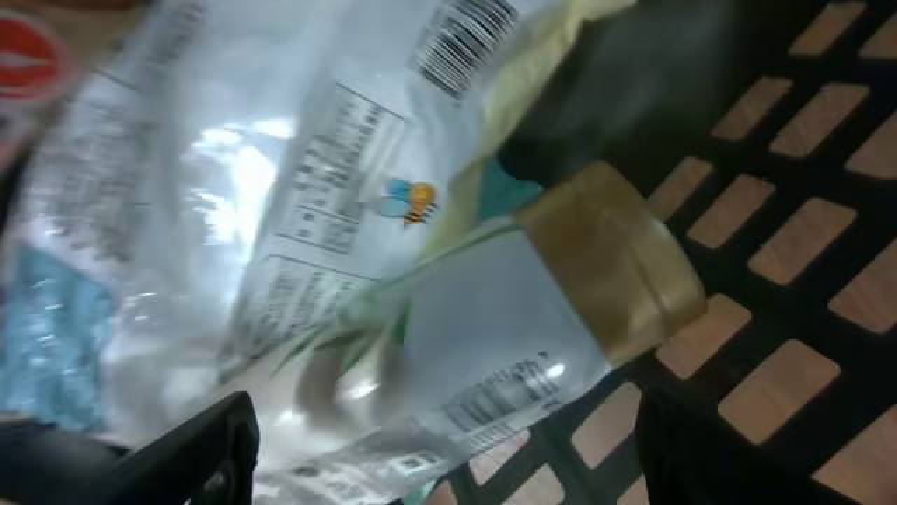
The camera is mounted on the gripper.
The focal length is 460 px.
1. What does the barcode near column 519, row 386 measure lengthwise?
25 mm
